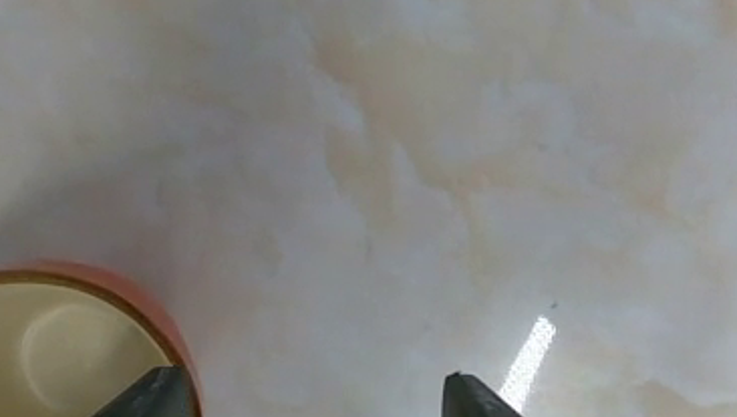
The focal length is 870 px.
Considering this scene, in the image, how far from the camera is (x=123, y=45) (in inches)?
8.16

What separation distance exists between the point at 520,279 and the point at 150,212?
9.5 centimetres

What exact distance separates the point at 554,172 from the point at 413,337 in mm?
54

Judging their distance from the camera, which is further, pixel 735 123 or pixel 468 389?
pixel 735 123

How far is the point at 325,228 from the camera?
0.22 metres

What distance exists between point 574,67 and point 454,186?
4.1cm

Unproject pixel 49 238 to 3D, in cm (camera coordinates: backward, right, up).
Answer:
(-21.0, -7.9, -0.7)

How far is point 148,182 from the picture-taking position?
0.693ft

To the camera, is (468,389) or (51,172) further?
(51,172)

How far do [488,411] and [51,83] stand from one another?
5.51 inches

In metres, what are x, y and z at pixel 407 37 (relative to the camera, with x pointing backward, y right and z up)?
(-0.215, 0.009, 0.041)

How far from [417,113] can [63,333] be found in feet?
0.34

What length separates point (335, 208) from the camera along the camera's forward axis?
217 millimetres

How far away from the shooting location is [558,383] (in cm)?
22.9

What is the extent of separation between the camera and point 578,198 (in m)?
0.22

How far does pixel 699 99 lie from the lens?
0.23m

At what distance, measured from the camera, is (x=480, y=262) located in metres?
0.22

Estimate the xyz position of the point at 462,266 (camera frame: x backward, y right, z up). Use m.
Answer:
(-0.222, 0.023, -0.015)

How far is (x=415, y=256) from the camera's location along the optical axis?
22.1cm

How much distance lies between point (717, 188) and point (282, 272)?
0.11 m
